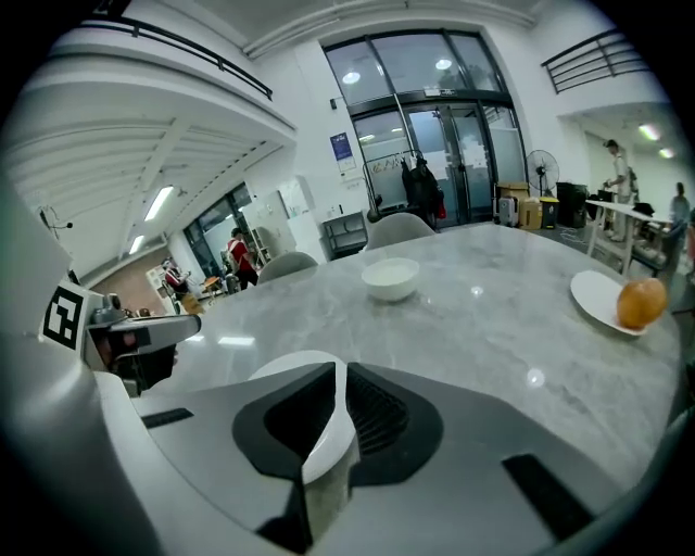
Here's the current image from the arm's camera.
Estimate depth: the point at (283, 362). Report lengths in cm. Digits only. 20.9
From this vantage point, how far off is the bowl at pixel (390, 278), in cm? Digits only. 26.1
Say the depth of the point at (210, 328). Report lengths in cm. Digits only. 40.2
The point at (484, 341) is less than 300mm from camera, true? yes
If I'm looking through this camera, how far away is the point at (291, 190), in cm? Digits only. 258.5
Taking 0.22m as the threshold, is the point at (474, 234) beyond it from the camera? yes
